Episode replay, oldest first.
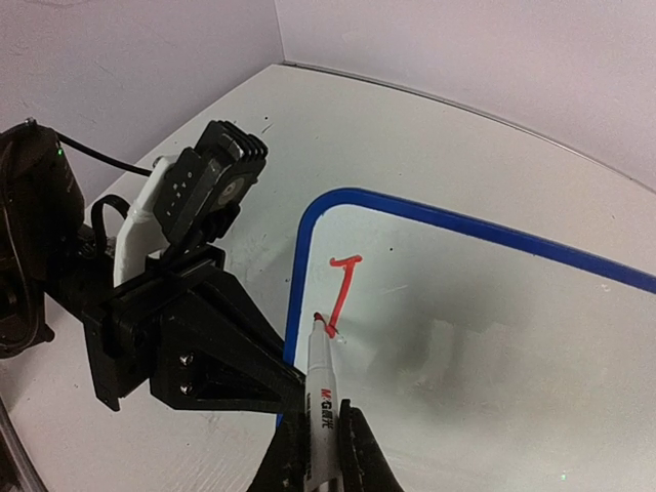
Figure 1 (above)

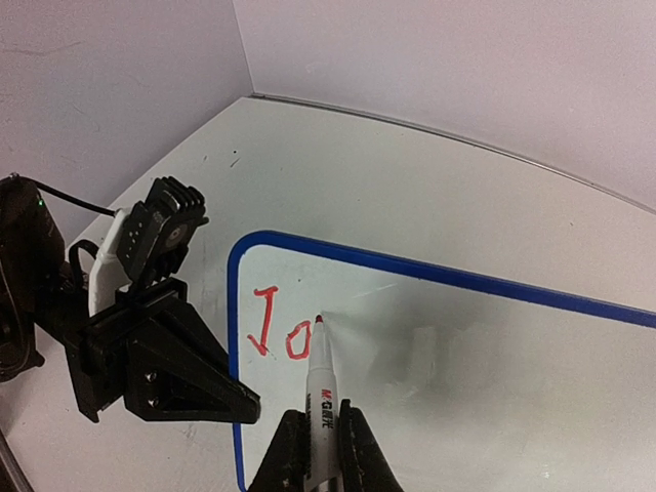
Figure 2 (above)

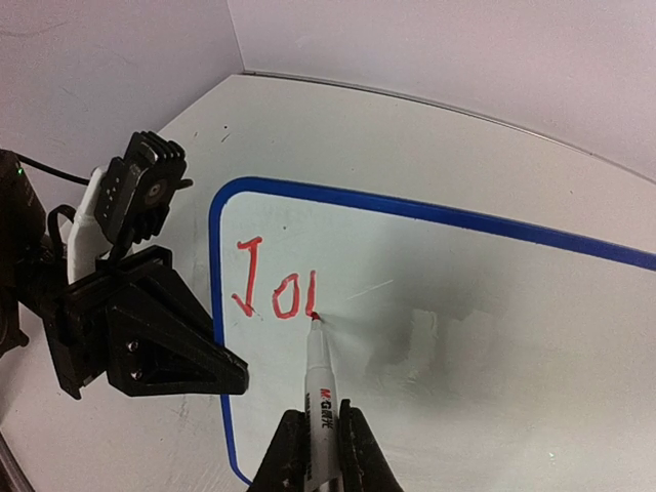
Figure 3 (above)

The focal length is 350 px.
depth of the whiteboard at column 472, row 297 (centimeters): 11.6
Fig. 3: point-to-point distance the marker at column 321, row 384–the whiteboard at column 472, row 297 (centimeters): 6.1
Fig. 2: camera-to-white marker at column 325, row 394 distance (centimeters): 9.1
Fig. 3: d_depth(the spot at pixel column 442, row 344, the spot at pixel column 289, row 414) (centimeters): 4.2
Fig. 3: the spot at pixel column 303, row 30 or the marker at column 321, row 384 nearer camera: marker at column 321, row 384
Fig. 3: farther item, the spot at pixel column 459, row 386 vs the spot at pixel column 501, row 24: spot at pixel column 501, row 24
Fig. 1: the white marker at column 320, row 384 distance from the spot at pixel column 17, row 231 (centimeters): 16.9
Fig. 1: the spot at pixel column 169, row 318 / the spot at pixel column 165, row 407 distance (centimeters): 18.5
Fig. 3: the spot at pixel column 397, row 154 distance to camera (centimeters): 43.9
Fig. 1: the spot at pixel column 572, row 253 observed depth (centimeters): 9.3
